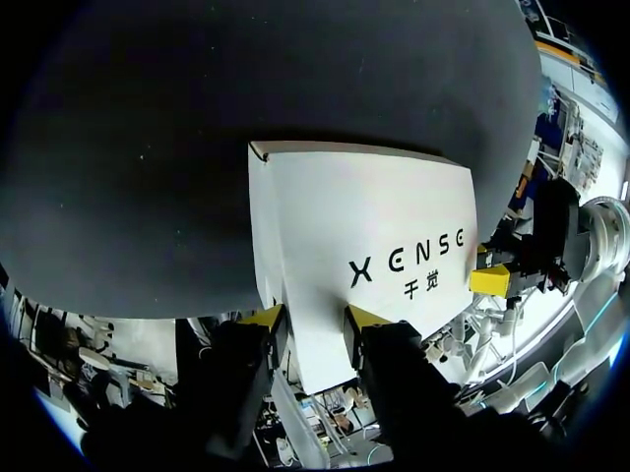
1. So how far away from us is the box at pixel (365, 216) in this picture?
(A) 10.5 cm (B) 17.0 cm (C) 6.5 cm
(A) 10.5 cm
2. So how far away from us is the spot at (461, 371) in this picture?
(A) 437.3 cm (B) 288.9 cm
(B) 288.9 cm
3. So how far away from us is the spot at (370, 131) in this picture?
(A) 21.1 cm (B) 9.9 cm (C) 30.8 cm (D) 14.4 cm
(D) 14.4 cm
